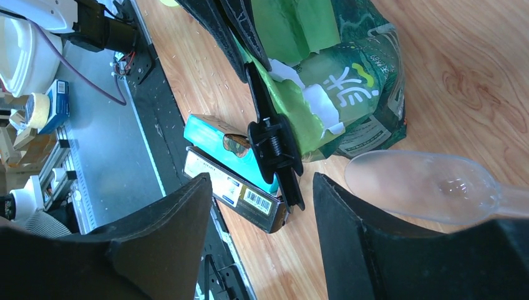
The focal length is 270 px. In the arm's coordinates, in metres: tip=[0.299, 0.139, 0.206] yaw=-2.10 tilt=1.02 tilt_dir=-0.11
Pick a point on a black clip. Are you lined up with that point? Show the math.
Black clip: at (271, 134)
Where the gripper would land if lowered vertically: (270, 178)
Error right in the image ≈ 0.005 m
Error up in the image ≈ 0.026 m
Image right, in the arm's axes = (cos(yaw), sin(yaw)) = (cos(-2.10), sin(-2.10)) = (-0.505, -0.863)
Image up, in the arm's axes = (-sin(yaw), cos(yaw)) = (0.863, -0.505)
Move = error right × image right + error up × image up = 0.005 × (-0.505, -0.863) + 0.026 × (0.863, -0.505) = (0.020, -0.017) m
New position = tip + move = (0.299, 0.139) + (0.020, -0.017) = (0.319, 0.122) m
Length of the move = √(0.020² + (-0.017)²) = 0.026 m
Lined up (within 0.02 m)? 0.026 ≥ 0.02, so no
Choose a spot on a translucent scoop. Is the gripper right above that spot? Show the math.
Translucent scoop: at (438, 187)
Where the gripper would land if lowered vertically: (270, 178)
Error right in the image ≈ 0.080 m
Error up in the image ≈ -0.023 m
Image right, in the arm's axes = (cos(yaw), sin(yaw)) = (cos(-2.10), sin(-2.10)) = (-0.505, -0.863)
Image up, in the arm's axes = (-sin(yaw), cos(yaw)) = (0.863, -0.505)
Move = error right × image right + error up × image up = 0.080 × (-0.505, -0.863) + (-0.023) × (0.863, -0.505) = (-0.060, -0.057) m
New position = tip + move = (0.299, 0.139) + (-0.060, -0.057) = (0.239, 0.082) m
Length of the move = √((-0.060)² + (-0.057)²) = 0.083 m
Lined up (within 0.02 m)? 0.083 ≥ 0.02, so no
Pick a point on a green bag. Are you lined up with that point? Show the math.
Green bag: at (329, 37)
Where the gripper would land if lowered vertically: (270, 178)
Error right in the image ≈ 0.024 m
Error up in the image ≈ 0.090 m
Image right, in the arm's axes = (cos(yaw), sin(yaw)) = (cos(-2.10), sin(-2.10)) = (-0.505, -0.863)
Image up, in the arm's axes = (-sin(yaw), cos(yaw)) = (0.863, -0.505)
Move = error right × image right + error up × image up = 0.024 × (-0.505, -0.863) + 0.090 × (0.863, -0.505) = (0.066, -0.066) m
New position = tip + move = (0.299, 0.139) + (0.066, -0.066) = (0.365, 0.073) m
Length of the move = √(0.066² + (-0.066)²) = 0.093 m
Lined up (within 0.02 m)? 0.093 ≥ 0.02, so no
